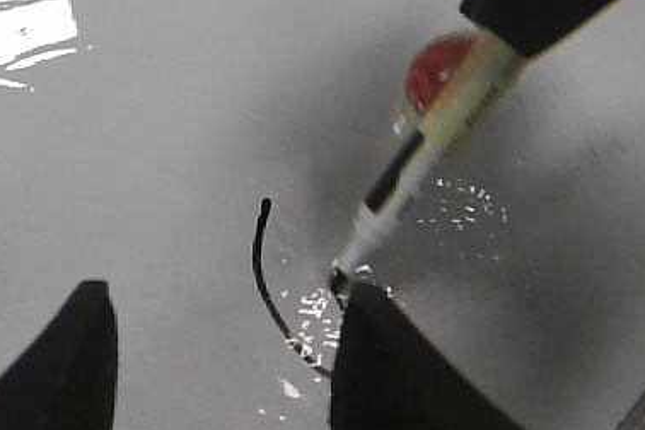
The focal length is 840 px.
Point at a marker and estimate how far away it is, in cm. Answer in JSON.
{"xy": [492, 67], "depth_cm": 23.2}
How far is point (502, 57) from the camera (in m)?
0.232
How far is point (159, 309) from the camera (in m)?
0.239
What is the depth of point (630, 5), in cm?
41.6
